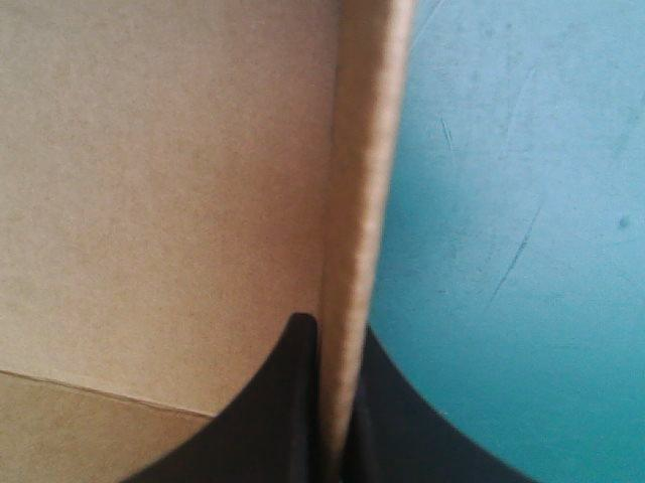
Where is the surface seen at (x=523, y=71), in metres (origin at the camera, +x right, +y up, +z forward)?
(0.076, 0.055, 0.190)

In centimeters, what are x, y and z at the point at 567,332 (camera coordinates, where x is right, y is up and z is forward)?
(10.2, -4.7, 20.8)

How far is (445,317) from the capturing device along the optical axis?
0.21 metres

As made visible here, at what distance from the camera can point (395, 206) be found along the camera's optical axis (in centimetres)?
20.5

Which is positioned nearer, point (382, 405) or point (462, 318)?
point (382, 405)

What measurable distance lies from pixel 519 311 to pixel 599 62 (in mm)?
101

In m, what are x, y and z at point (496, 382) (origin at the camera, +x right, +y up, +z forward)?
(0.075, -0.071, 0.215)

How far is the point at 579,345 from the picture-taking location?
208 mm

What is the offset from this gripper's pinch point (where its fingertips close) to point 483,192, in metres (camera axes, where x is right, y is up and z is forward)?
(0.063, 0.042, 0.078)

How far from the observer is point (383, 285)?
8.35 inches

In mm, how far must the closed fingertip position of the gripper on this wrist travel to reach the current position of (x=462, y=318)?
107

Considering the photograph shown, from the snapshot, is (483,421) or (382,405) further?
(483,421)

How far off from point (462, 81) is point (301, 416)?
153 mm

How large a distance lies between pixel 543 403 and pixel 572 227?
77 millimetres

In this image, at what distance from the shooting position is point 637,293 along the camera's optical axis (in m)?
0.20

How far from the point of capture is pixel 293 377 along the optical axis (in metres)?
0.09

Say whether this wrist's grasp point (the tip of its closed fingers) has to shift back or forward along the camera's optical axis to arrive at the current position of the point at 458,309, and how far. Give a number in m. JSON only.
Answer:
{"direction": "forward", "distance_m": 0.088}

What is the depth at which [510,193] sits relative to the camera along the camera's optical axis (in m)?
0.20

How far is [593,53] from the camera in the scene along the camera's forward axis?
186 mm

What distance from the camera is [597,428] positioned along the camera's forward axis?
0.21 meters

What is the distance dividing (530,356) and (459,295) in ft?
0.13

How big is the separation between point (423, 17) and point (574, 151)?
0.08m

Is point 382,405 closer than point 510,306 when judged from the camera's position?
Yes

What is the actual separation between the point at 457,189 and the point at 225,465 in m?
0.16

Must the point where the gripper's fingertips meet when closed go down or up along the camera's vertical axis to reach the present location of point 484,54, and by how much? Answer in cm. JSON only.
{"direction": "up", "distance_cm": 9.4}
